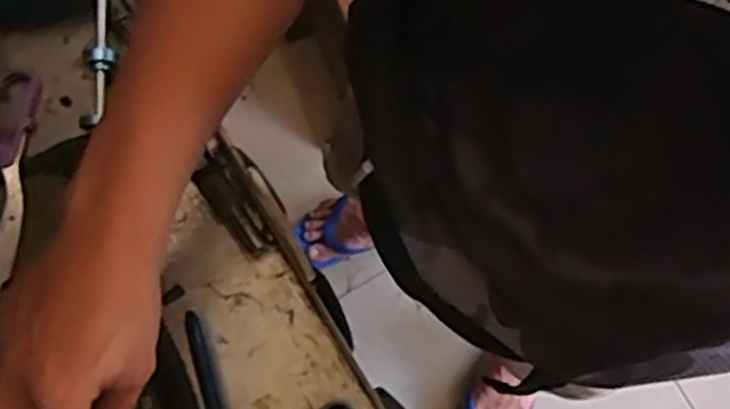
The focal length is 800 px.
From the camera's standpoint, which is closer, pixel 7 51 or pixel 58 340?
pixel 58 340

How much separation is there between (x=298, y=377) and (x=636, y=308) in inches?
8.46

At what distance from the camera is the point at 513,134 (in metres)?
0.384

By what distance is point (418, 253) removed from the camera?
19.70 inches

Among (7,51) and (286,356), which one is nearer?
(286,356)

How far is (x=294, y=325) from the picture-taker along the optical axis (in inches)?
20.55

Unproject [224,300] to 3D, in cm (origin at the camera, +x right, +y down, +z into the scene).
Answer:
(-9.3, 6.4, 52.7)

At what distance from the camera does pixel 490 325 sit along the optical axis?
497 mm

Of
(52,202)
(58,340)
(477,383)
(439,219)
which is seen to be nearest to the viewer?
(58,340)

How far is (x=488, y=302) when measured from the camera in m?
0.496

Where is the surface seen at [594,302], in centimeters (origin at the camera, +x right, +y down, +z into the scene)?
(12.5, 5.4, 44.0)

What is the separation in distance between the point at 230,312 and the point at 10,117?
0.214 m

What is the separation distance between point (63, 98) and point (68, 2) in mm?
67

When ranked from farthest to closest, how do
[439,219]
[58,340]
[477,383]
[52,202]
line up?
[477,383] > [52,202] > [439,219] > [58,340]

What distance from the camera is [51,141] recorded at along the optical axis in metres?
0.556

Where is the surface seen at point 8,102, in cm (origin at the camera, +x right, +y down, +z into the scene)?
(-25.3, -7.2, 56.6)

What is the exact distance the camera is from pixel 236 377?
51.5 cm

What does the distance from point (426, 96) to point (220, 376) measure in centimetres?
22.6

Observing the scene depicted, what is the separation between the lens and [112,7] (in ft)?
1.840

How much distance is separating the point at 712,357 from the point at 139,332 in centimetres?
32.6

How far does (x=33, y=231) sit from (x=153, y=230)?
16.5cm

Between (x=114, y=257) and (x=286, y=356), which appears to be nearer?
(x=114, y=257)

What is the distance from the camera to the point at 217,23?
40.1 centimetres
